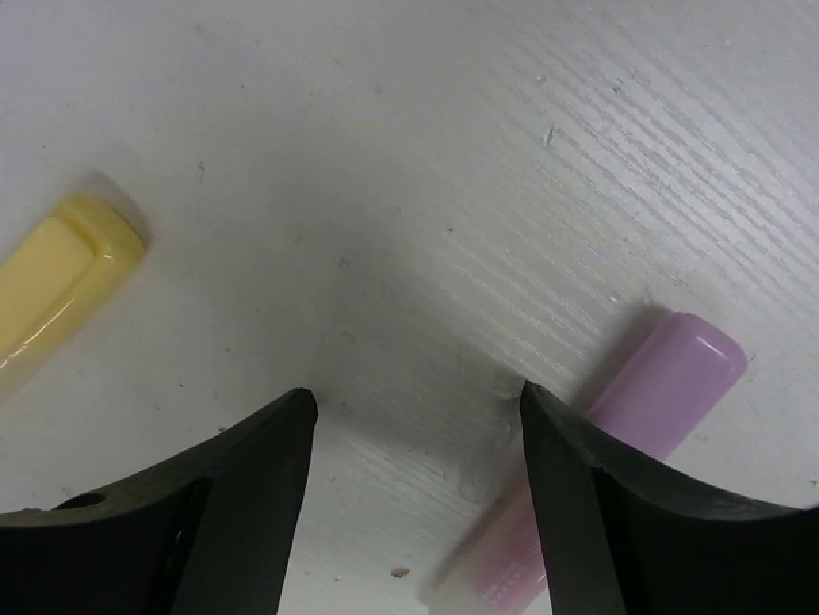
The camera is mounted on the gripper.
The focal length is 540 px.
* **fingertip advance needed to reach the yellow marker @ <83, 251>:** 0.018 metres
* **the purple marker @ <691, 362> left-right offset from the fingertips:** 0.070 metres to the right
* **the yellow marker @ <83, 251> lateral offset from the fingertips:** 0.082 metres to the left
